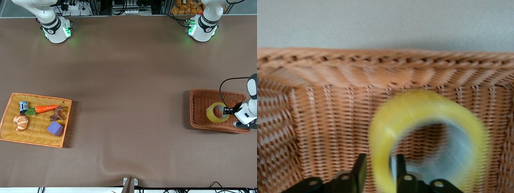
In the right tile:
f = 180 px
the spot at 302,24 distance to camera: 7.9 inches
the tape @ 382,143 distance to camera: 6.0 inches
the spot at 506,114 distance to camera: 8.9 inches
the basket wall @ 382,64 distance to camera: 6.1 inches
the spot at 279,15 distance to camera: 7.8 inches
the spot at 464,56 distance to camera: 6.0 inches
